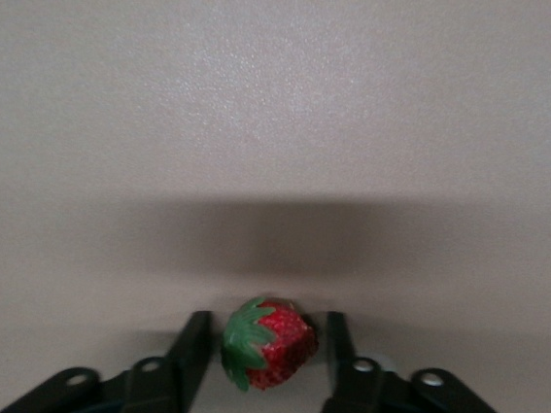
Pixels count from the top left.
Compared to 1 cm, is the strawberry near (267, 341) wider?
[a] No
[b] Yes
[b]
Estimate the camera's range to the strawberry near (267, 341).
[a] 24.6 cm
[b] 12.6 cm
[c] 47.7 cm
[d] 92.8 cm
[b]
